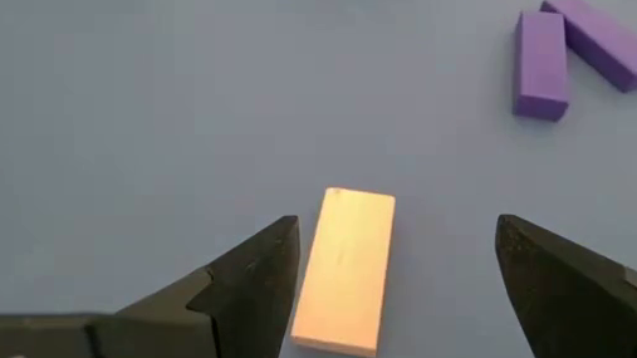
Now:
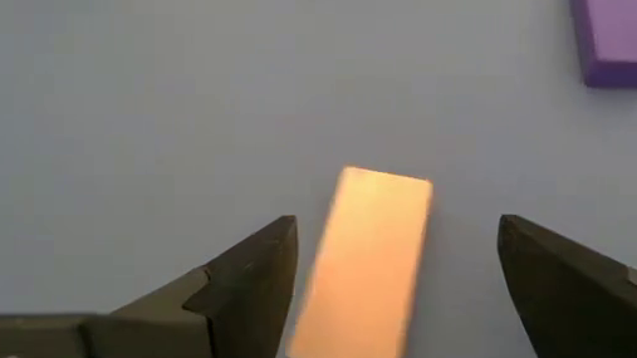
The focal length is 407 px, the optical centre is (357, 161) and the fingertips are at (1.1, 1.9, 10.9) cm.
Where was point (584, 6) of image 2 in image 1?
[519, 56]
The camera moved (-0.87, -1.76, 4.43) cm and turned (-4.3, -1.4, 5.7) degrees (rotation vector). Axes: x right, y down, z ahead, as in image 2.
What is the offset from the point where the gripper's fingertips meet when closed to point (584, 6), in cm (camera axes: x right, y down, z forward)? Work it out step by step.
In image 1: (519, 56)
Lens distortion: small
Without the rotation = (519, 56) rotated by (4.3, 1.4, -5.7) degrees = (522, 5)
Shift in x = 522 - 584 = -62 px
Pixels from centre = 522 - 357 = 165 px
Depth = (focal length * move right - pixels from centre * move ahead) / shift = (407 * (-0.87) - 165 * 4.43) / (-62) = (-354.09 - 730.95) / (-62) = -1085.04 / (-62) = 17.5 cm
Right of the camera ≈ 10.0 cm
Down from the camera ≈ -6.7 cm
Offset = (right, down, depth) - fingertips = (10.0, -6.7, 17.5) - (1.1, 1.9, 10.9) = (8.9, -8.6, 6.6) cm
Is that point where the fingertips would close? no
